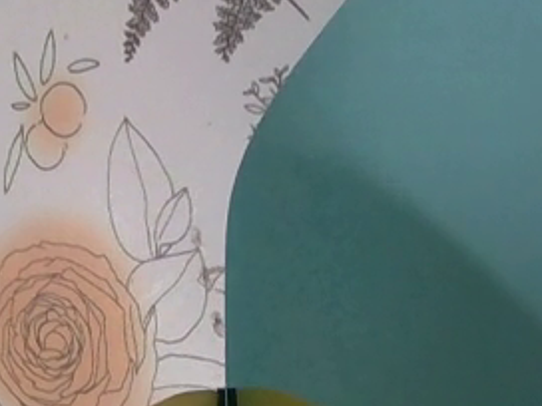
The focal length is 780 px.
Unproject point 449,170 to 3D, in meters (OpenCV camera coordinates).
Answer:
(0.025, -0.005, 0.111)

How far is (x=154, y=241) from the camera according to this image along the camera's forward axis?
14.1 centimetres

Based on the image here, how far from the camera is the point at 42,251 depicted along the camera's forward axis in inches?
5.87

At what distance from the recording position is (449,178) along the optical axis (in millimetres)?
111

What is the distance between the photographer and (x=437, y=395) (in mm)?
120

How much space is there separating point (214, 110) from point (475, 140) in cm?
4.7

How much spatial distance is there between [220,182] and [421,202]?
3.9cm

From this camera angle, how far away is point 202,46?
0.447 ft

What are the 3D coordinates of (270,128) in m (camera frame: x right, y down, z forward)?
(0.000, -0.013, 0.130)

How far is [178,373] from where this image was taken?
0.460 feet

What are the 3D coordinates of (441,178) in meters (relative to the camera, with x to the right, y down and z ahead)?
(0.024, -0.004, 0.111)

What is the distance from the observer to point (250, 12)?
13.3 centimetres

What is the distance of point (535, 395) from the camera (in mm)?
121

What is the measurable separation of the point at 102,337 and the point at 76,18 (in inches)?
2.38

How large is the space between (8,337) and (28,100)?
4.7 centimetres

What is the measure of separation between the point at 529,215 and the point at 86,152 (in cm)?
7.9

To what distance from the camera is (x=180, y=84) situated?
138 mm

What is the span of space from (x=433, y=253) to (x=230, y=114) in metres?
0.043
